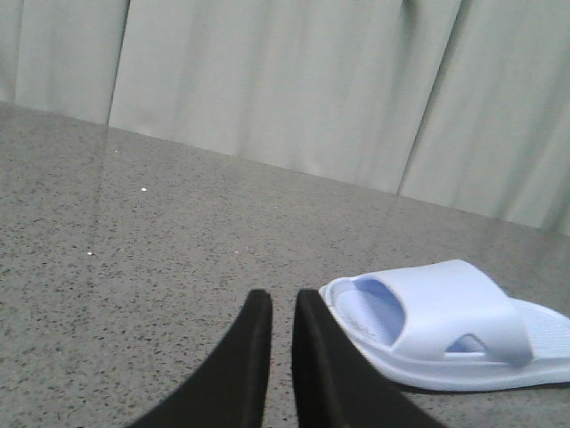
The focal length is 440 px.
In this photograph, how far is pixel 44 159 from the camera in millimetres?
455

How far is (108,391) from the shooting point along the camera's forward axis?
21.9 cm

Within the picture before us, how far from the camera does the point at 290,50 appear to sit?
0.621m

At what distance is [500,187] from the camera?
0.726 meters

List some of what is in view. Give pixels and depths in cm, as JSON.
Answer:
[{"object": "blue slippers", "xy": [445, 325], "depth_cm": 27.9}, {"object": "bench", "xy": [134, 232], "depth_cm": 36.7}]

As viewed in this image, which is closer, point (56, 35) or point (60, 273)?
point (60, 273)

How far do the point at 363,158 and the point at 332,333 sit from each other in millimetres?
606

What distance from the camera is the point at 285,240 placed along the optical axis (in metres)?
0.430

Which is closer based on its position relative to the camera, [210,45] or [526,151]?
[210,45]

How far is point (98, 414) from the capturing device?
0.207 m

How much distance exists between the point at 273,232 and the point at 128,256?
15.2 centimetres

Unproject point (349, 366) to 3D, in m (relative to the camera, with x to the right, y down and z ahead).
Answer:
(0.011, 0.030, 0.078)

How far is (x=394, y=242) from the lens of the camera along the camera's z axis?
500 millimetres

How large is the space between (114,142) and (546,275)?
1.829ft

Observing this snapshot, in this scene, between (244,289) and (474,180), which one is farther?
(474,180)

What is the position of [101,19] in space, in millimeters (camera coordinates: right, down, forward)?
(-235, -225, 563)

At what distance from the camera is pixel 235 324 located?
0.092m

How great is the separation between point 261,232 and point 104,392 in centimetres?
23.2
